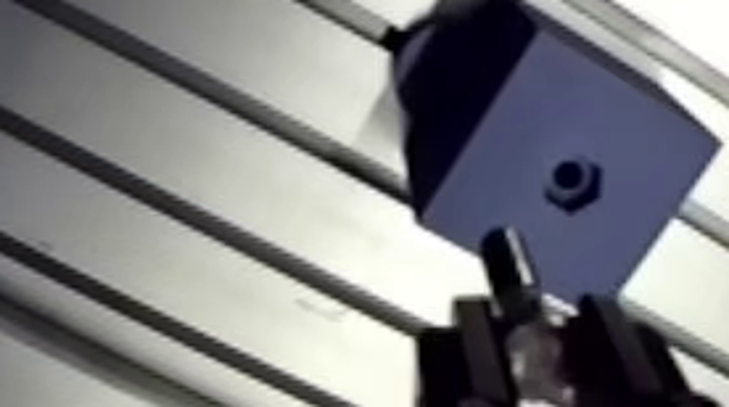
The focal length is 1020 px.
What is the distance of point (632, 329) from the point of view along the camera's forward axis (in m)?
0.161

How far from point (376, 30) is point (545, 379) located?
9.31 inches

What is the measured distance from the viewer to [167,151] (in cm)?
38.9

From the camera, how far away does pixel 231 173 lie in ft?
1.290

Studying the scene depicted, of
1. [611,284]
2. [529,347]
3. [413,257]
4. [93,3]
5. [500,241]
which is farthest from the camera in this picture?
[413,257]

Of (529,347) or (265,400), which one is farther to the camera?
(265,400)

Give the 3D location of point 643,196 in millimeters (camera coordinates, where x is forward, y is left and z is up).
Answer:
(324, -91, 2)

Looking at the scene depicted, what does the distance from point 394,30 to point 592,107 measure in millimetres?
98

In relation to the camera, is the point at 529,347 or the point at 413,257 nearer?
the point at 529,347

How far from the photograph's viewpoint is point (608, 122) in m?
0.314

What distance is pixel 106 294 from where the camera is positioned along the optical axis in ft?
1.371

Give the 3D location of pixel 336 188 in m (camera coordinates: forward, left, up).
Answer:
(0.396, 0.011, 0.006)

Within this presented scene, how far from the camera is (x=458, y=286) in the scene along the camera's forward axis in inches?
16.26

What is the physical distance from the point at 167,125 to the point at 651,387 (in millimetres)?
275

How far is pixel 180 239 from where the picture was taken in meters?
0.403

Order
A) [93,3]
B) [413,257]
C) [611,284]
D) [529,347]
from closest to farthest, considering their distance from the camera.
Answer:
1. [529,347]
2. [611,284]
3. [93,3]
4. [413,257]

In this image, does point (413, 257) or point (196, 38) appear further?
point (413, 257)

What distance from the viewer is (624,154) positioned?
31.8 cm

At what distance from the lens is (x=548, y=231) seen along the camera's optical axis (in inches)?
12.88

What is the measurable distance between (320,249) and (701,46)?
0.171 meters

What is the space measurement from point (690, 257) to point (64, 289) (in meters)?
0.262

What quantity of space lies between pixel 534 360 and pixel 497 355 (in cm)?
1.7

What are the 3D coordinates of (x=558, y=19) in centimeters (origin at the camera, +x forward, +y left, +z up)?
(37.2, -7.3, 6.9)
